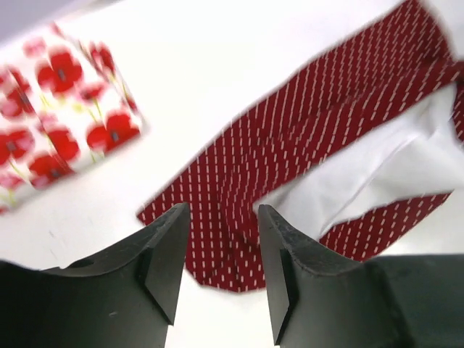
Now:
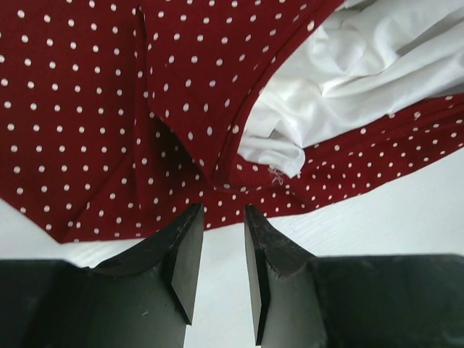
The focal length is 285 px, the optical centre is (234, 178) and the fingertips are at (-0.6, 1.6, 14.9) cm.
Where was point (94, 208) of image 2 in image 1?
[219, 272]
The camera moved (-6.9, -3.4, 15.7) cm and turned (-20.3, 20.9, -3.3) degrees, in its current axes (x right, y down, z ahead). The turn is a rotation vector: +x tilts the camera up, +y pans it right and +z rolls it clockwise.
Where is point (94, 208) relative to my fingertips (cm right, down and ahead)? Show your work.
Same point in image 1: (219, 272)
Lens distortion: small
Corrected for the turn = (219, 272) rotated by (20.3, -20.9, 3.3) degrees = (108, 166)
Parallax in y = 166 - 208 = -42 px
Pixels from centre = 166 - 178 = -12 px
Depth = (focal length * move down - pixels from centre * move ahead) / parallax = (285 * (-3.4) - (-12) * 15.7) / (-42) = (-969 - (-188.4)) / (-42) = -780.6 / (-42) = 18.6 cm
Right of the camera = (x - centre x) * depth / focal length = (94 - 234) * 18.6 / 285 = -9.1 cm
Down from the camera = (y - centre y) * depth / focal length = (208 - 178) * 18.6 / 285 = 2.0 cm
From the fingertips = (right, down, depth) - fingertips = (-9.1, 2.0, 18.6) - (-0.6, 1.6, 14.9) = (-8.5, 0.4, 3.7) cm
Between the fingers? no
